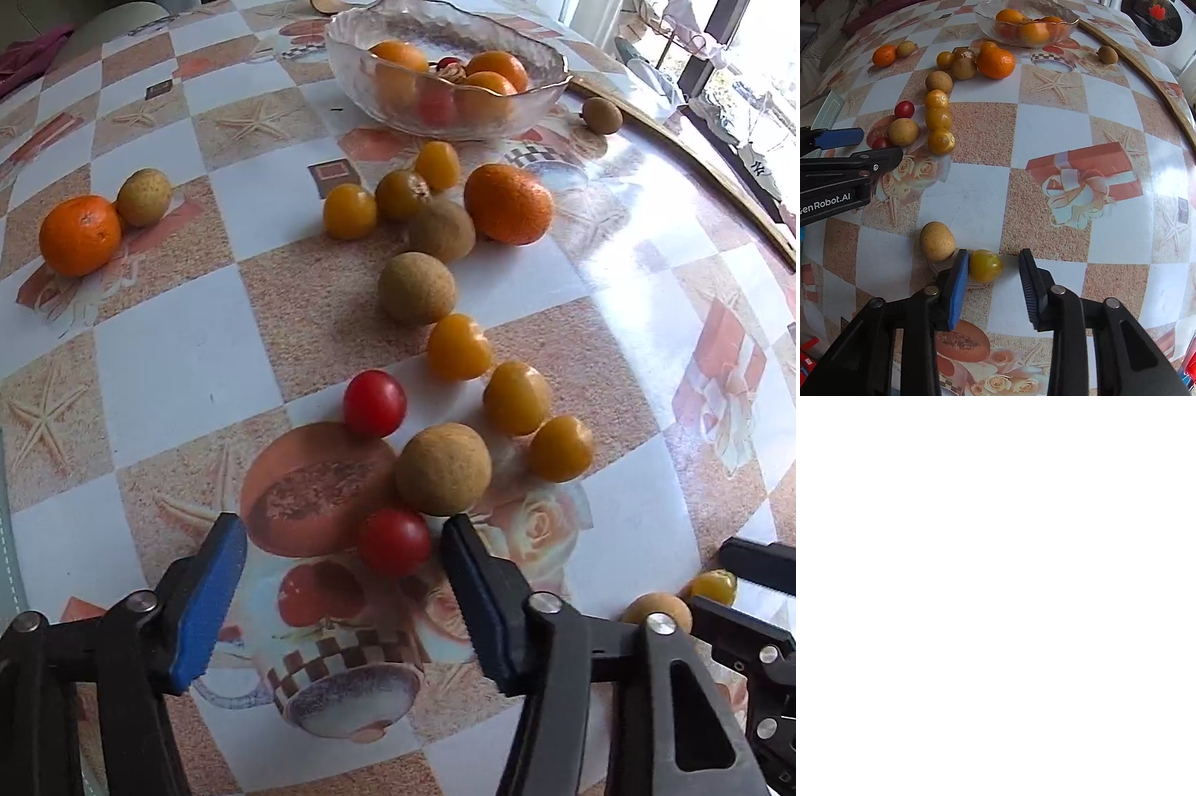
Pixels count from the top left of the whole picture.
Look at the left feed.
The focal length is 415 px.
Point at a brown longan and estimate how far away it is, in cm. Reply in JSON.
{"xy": [444, 469], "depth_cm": 10.9}
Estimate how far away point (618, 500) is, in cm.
12.5
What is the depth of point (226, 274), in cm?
15.3
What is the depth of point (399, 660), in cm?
11.4
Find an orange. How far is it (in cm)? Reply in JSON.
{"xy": [508, 202], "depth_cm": 12.9}
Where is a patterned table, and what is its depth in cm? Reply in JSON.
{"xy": [177, 357], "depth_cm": 14.4}
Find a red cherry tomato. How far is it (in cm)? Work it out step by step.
Pixel: (395, 541)
Edges: (356, 542), (432, 542)
Apparent size = 432 - 356 = 76 px
Physical size: about 2.1 cm
Depth = focal length * physical size / apparent size = 415 * 2.1 / 76 = 11.5 cm
